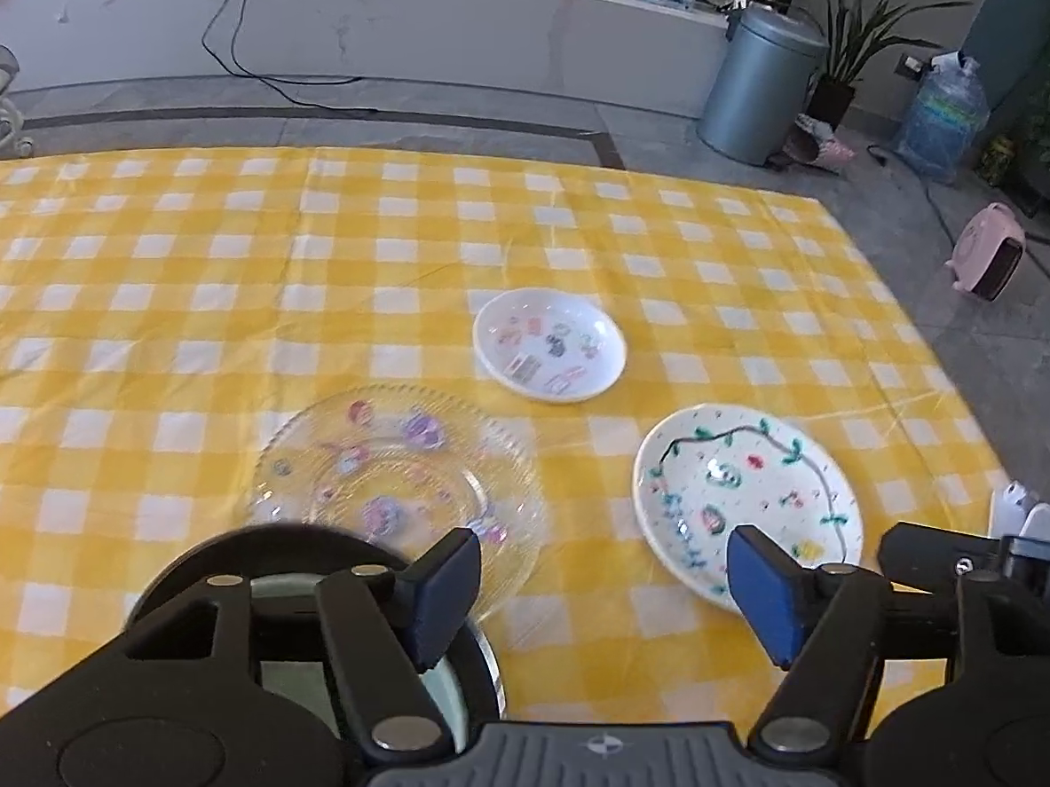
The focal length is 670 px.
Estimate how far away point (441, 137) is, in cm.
136.0
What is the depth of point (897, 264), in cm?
154.2
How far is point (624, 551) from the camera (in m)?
0.338
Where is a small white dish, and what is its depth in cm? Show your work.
Pixel: (549, 357)
Edge pixels: (473, 335), (625, 357)
Size in pixels = √((625 − 473)² + (357 − 335)²) = 154 px
True size ≈ 9.7 cm
Distance = focal length × true size ÷ size in pixels = 670 × 9.7 ÷ 154 = 42.2 cm
